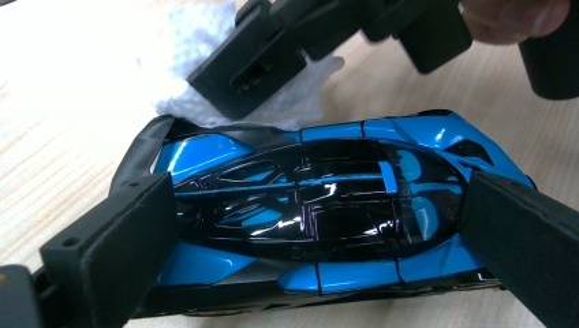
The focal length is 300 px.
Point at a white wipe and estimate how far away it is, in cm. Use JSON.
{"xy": [201, 22], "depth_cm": 10.0}
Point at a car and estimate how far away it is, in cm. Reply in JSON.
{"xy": [318, 207], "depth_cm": 8.4}
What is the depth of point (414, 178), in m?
0.09
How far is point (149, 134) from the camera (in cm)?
9.7
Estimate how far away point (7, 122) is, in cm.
15.3
